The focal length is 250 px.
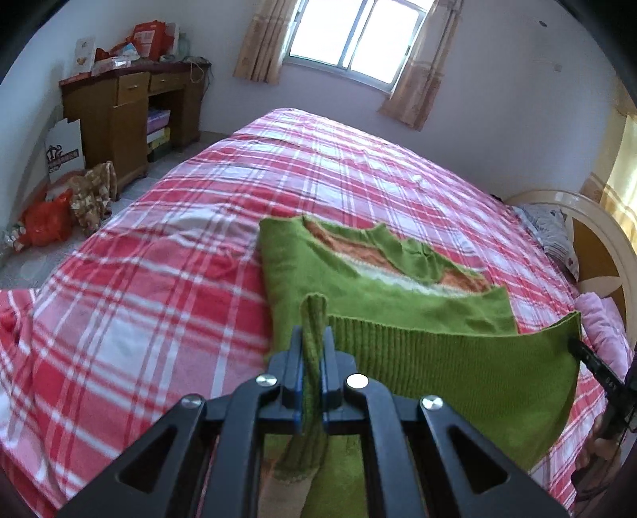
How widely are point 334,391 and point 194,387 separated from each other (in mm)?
121

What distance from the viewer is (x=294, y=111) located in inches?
39.79

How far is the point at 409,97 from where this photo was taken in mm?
1456

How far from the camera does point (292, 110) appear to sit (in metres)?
1.021

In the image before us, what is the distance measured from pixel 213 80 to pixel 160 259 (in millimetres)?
2163

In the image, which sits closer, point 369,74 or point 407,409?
point 407,409

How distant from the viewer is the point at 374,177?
57.4cm

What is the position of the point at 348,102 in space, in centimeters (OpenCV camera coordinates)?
(31.1, -138.1, 163.7)

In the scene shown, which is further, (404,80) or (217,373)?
(404,80)

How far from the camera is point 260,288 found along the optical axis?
0.220 metres

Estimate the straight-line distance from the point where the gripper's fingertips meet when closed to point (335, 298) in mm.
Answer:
92

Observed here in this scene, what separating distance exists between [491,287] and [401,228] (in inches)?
8.29

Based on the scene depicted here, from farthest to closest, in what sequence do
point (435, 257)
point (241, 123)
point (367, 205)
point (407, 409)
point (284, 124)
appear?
point (241, 123)
point (284, 124)
point (367, 205)
point (435, 257)
point (407, 409)

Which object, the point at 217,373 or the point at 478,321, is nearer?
the point at 217,373

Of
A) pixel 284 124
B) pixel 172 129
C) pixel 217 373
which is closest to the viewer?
pixel 217 373

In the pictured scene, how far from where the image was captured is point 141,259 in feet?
0.645

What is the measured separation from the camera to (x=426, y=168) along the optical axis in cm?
94.8

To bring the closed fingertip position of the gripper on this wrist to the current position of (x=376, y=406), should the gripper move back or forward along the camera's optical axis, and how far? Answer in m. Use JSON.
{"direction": "back", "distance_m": 0.069}

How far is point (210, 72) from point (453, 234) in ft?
7.168

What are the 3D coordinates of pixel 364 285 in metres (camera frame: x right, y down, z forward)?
(0.058, 0.015, 0.258)

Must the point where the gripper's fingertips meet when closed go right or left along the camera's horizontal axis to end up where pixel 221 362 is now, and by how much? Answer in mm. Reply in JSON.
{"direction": "left", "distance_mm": 65}

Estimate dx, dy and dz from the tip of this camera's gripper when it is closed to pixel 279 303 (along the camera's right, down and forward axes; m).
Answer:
(-0.024, -0.009, 0.058)

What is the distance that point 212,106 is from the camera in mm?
1647

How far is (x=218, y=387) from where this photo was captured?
0.149 meters

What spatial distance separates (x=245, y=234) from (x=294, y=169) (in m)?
0.235

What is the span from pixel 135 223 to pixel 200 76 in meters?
1.968

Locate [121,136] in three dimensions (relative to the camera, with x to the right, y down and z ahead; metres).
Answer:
(-1.046, -0.745, 0.885)
